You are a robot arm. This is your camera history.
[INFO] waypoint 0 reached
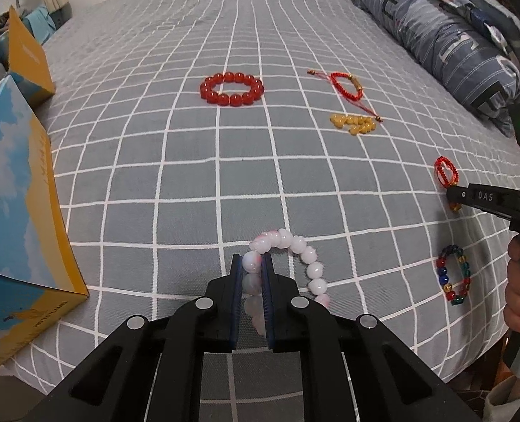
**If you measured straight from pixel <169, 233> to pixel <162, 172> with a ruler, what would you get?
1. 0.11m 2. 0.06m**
2.

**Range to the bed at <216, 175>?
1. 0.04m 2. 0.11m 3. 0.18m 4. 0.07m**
3.

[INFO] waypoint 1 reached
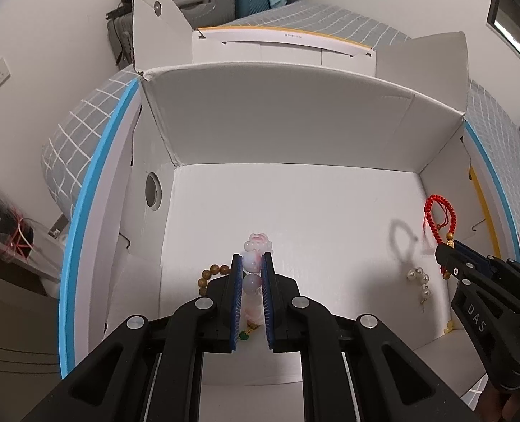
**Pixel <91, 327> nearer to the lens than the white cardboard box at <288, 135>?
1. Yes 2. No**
1.

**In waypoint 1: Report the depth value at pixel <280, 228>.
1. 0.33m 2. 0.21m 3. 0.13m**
2.

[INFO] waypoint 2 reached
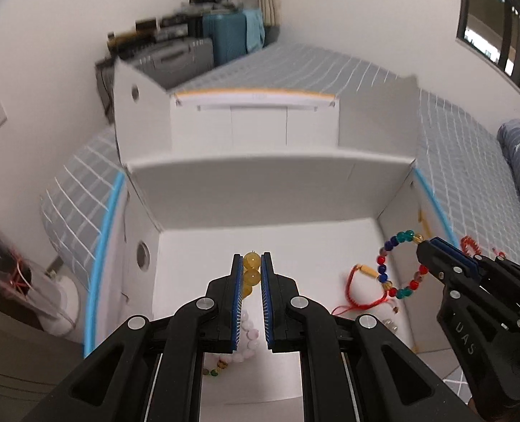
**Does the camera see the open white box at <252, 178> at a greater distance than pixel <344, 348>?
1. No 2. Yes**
2.

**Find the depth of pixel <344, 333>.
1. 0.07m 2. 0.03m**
1.

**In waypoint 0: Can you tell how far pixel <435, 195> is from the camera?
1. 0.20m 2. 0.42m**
1.

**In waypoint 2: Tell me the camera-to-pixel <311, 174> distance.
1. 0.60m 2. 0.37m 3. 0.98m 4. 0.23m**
4.

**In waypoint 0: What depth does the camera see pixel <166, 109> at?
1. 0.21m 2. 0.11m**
1.

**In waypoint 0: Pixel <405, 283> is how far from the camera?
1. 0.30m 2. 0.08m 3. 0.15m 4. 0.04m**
3.

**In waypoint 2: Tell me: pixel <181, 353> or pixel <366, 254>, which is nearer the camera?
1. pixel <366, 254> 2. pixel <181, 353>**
2.

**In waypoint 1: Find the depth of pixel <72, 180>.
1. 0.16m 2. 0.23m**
2.

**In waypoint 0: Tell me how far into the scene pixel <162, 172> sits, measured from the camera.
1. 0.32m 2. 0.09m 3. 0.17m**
3.

